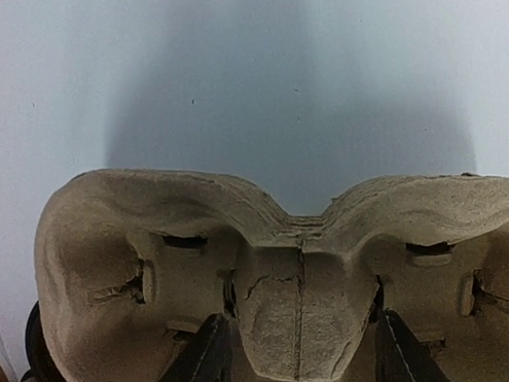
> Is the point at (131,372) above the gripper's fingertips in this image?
no
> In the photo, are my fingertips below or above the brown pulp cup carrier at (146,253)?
below
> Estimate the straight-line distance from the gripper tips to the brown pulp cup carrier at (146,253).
84 millimetres
